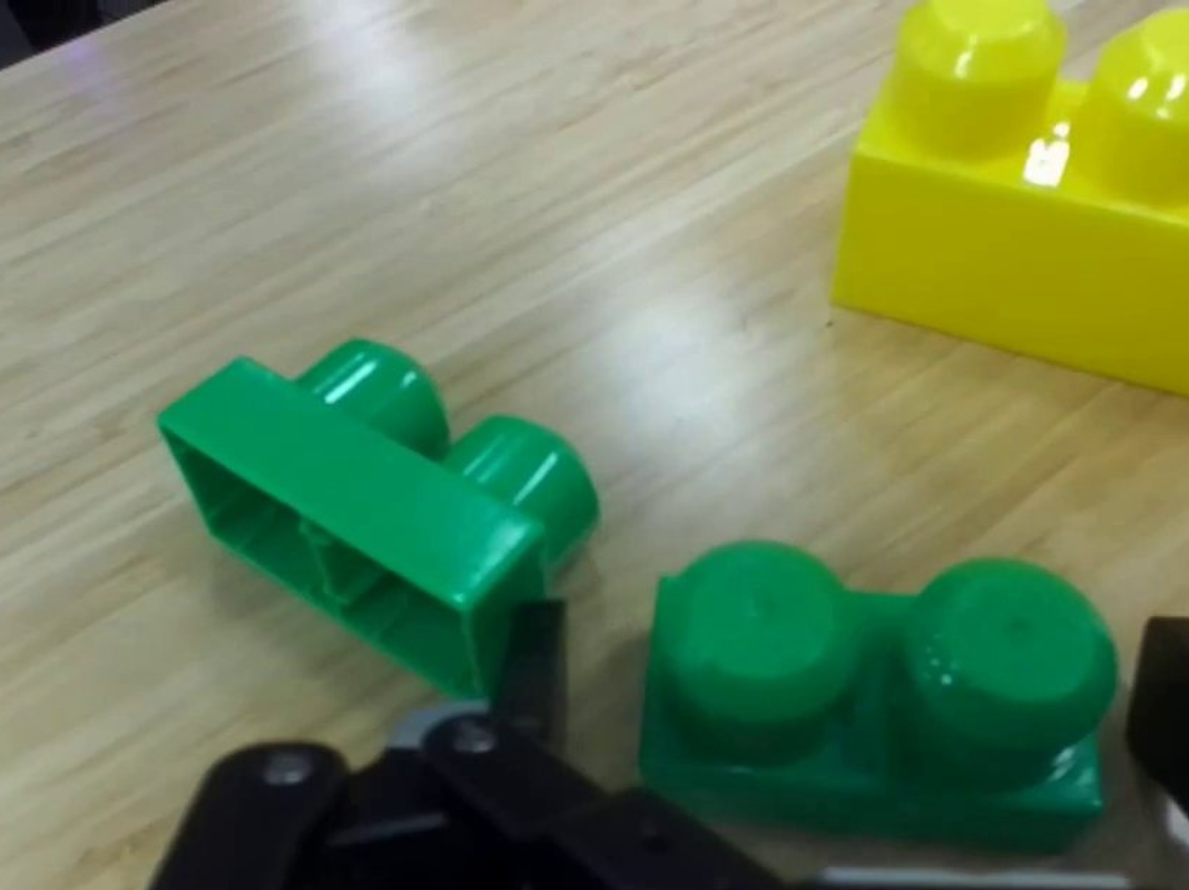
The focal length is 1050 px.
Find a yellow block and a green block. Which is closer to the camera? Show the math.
Yellow block: pixel (1145, 284), depth ~ 17.5 cm
Green block: pixel (875, 712), depth ~ 13.8 cm
Depths: 13.8 < 17.5
Closer: green block
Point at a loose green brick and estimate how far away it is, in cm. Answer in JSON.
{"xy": [368, 498], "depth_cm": 15.0}
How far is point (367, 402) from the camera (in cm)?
16.5
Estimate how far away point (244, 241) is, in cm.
22.3
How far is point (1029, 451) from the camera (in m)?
0.186
